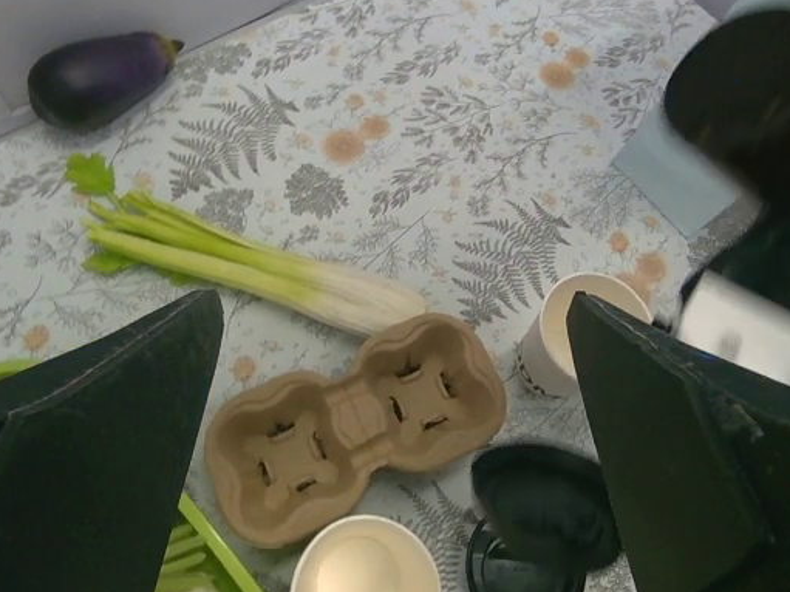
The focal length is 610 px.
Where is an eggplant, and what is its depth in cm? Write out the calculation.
Pixel: (84, 84)
Edge pixels: (29, 97), (170, 69)
Apparent size = √((170 − 29)² + (97 − 69)²) = 144 px
True size ≈ 12.7 cm
Depth = focal length × true size ÷ apparent size = 610 × 12.7 ÷ 144 = 53.8 cm
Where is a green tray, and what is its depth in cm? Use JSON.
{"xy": [229, 568], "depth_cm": 37.2}
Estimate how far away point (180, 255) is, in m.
0.510
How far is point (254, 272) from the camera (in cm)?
51.3
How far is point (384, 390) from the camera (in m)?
0.478
